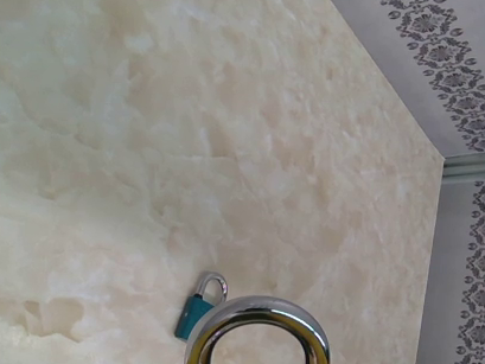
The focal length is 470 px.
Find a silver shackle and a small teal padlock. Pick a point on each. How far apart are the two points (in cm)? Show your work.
Silver shackle: pixel (250, 310), depth ≈ 8.0 cm
Small teal padlock: pixel (190, 312), depth ≈ 36.8 cm
Offset across the image ≈ 6.5 cm
Depth offset = 36.8 - 8.0 = 28.8 cm
Total distance = √(offset across the image² + depth offset²) = √(6.5² + 28.8²) = 29.5 cm
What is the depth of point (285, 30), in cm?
47.5
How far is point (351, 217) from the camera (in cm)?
57.3
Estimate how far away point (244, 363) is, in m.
0.43
